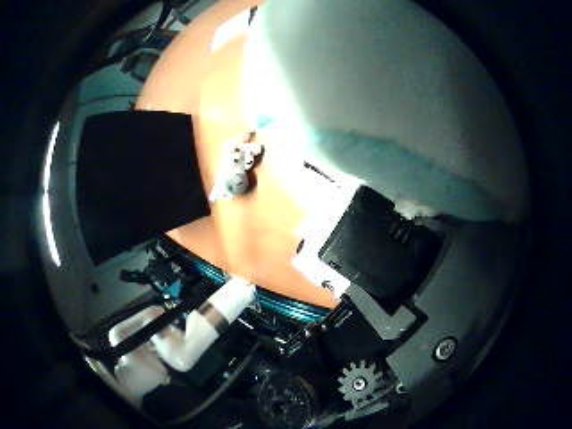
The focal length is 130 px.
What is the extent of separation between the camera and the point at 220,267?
0.366 meters

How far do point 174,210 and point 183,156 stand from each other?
0.401 ft

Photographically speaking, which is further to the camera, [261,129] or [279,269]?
[279,269]

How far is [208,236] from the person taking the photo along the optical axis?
0.347 m

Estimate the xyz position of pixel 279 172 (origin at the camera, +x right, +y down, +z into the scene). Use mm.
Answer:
(-5, -58, 200)

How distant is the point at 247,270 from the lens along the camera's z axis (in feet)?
1.009

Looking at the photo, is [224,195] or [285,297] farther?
[285,297]

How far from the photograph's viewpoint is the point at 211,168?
0.870 feet

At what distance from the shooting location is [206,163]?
0.270 meters

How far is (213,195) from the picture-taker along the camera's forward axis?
21.3cm

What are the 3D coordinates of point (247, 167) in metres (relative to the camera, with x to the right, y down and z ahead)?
(-0.055, -0.067, 0.200)

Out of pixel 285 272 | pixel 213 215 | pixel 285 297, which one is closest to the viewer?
pixel 285 272

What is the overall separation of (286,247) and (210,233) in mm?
230

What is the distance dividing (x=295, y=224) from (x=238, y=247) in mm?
161

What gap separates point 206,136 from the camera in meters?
0.249

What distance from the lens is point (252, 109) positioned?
7.36 inches

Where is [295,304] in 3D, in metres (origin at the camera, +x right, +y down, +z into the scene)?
(0.036, 0.265, 0.329)

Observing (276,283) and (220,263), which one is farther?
(220,263)

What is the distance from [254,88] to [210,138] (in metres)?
0.140

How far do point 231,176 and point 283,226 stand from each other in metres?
0.114

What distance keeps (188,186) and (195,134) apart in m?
0.132

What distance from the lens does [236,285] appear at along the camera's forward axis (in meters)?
0.358

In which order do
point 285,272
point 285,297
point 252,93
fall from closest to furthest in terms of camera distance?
point 252,93
point 285,272
point 285,297
